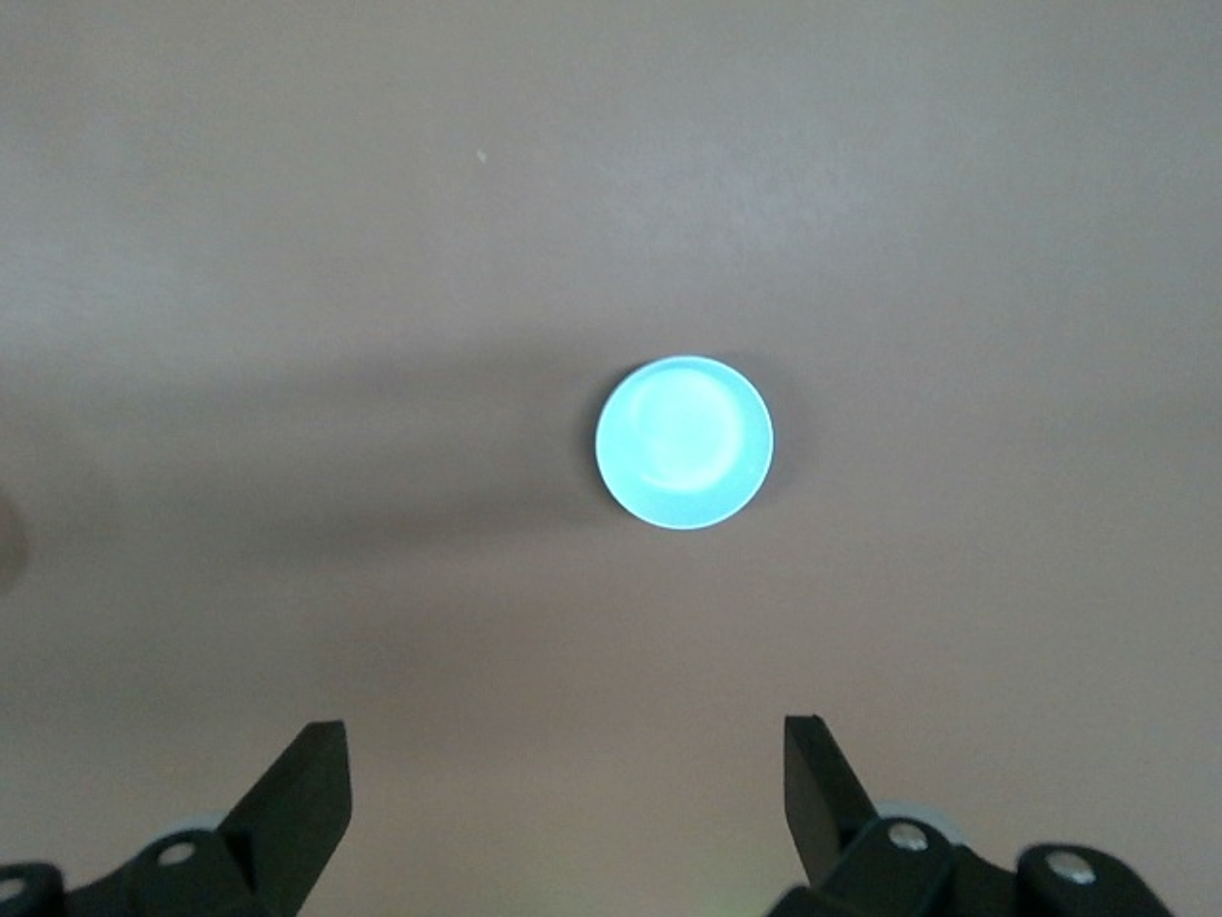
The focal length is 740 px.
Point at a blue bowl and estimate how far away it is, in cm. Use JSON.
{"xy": [684, 442], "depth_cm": 54.5}
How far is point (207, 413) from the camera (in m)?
0.549
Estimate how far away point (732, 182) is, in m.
0.503
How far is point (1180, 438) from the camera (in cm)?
54.4
